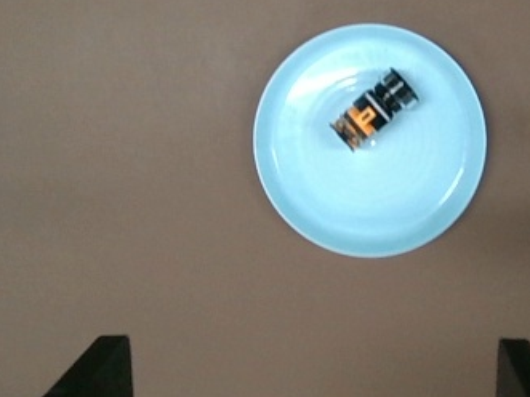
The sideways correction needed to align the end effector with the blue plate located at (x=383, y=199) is 3.4 centimeters to the right.
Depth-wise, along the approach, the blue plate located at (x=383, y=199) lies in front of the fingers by 34.8 centimeters.
